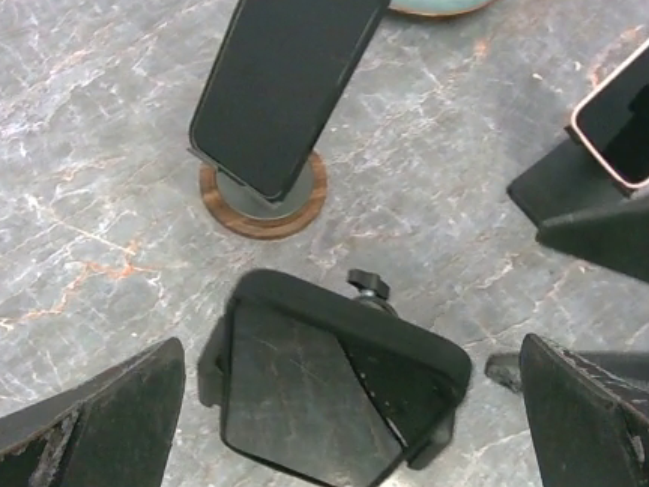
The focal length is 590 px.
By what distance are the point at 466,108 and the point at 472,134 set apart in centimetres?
2.5

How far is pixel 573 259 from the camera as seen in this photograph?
46.5cm

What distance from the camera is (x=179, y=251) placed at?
1.377 feet

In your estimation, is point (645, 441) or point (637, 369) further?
point (637, 369)

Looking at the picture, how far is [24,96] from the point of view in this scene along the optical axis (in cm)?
44.8

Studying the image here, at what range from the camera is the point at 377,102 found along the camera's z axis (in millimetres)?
493

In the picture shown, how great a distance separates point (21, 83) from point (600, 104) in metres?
0.419

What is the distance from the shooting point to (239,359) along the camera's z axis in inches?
7.63

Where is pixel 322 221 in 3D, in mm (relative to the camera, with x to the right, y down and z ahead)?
(-1, -16, 445)

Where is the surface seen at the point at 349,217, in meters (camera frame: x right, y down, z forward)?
(0.019, -0.019, 0.449)

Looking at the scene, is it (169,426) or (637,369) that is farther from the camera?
(637,369)

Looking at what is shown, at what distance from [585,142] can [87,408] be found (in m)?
0.412

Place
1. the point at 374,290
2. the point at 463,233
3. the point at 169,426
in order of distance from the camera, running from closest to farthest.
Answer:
1. the point at 169,426
2. the point at 374,290
3. the point at 463,233

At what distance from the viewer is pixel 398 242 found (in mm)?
448

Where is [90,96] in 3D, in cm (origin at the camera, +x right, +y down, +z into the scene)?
(-17.4, -10.9, 45.6)

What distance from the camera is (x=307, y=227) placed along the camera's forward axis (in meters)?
0.441

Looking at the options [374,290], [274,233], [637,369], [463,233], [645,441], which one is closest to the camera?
[645,441]

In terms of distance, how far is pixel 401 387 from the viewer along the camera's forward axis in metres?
0.172

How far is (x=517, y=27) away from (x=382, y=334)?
1.576 ft

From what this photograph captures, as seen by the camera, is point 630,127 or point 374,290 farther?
point 630,127

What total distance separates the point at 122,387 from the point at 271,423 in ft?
0.408

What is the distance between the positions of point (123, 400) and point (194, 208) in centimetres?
33.0

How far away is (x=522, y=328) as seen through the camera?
1.429ft
